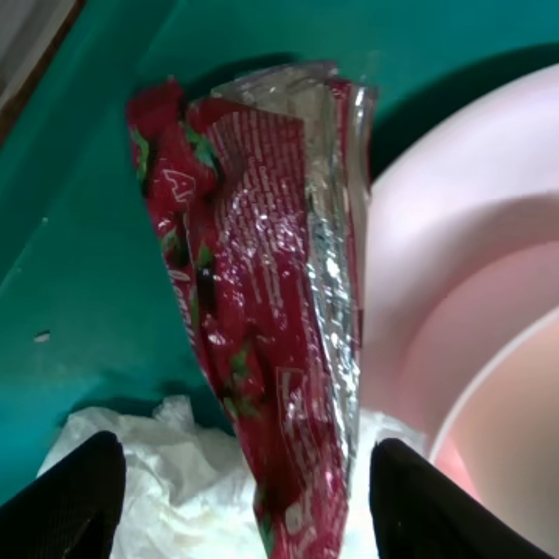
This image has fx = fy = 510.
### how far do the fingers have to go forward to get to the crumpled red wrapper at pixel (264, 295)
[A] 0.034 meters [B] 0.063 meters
[A]

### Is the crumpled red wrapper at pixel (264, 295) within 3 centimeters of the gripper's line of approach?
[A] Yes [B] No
[A]

